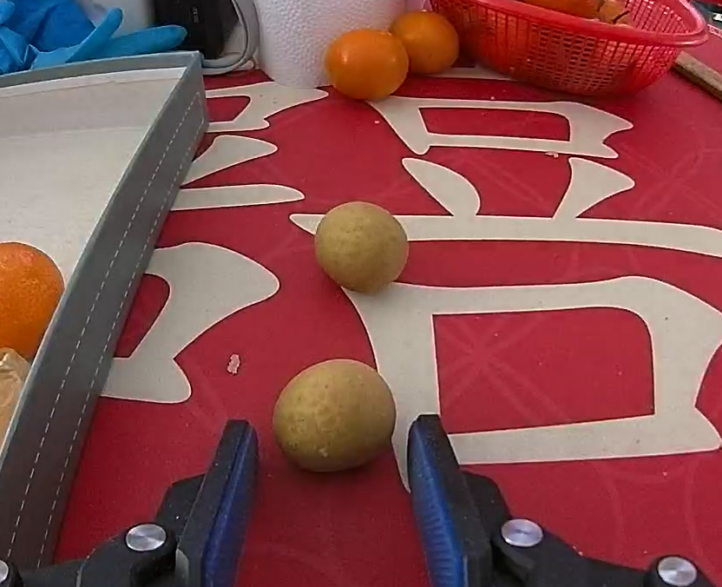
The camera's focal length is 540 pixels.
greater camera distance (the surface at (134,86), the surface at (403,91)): surface at (403,91)
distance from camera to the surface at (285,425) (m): 0.113
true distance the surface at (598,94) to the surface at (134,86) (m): 0.218
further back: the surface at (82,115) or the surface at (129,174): surface at (82,115)
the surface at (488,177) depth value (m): 0.195
